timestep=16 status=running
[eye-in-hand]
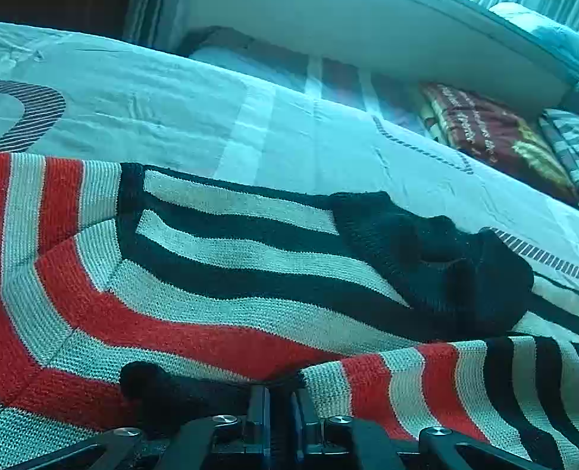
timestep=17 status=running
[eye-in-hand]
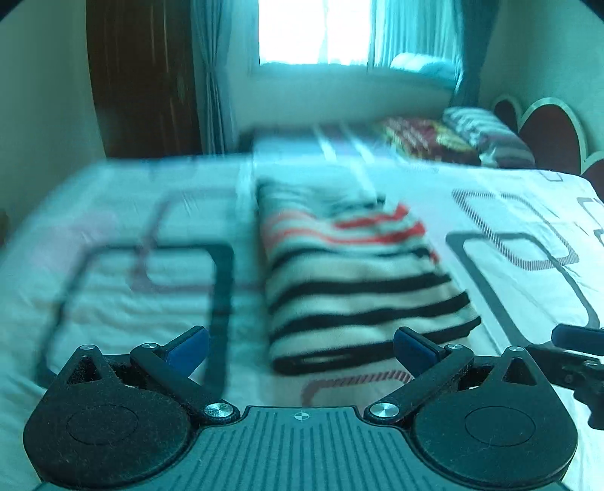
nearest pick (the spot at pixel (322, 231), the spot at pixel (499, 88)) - the spot at pixel (322, 231)
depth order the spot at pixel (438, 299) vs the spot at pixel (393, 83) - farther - the spot at pixel (393, 83)
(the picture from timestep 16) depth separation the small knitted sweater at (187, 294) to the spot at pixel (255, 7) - 1.417 m
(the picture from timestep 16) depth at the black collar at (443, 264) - 0.239 m
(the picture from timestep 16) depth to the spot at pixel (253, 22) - 1.620 m
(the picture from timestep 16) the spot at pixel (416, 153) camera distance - 0.382 m
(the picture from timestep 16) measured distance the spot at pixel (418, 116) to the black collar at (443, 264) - 1.371 m
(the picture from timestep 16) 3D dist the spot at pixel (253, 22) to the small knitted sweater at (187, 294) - 1.697 m
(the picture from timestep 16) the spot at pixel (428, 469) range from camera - 0.079 m
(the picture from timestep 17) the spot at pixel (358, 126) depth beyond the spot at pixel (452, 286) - 1.510 m
